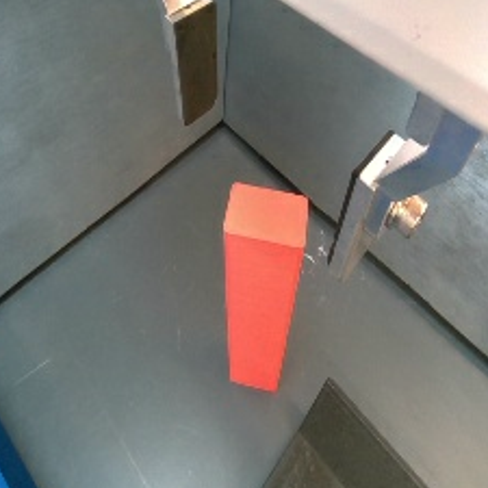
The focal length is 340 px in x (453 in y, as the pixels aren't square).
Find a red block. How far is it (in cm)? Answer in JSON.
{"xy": [265, 230], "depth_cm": 16.6}
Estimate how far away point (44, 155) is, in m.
0.326
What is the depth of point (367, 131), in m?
0.338
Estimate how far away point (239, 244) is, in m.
0.169
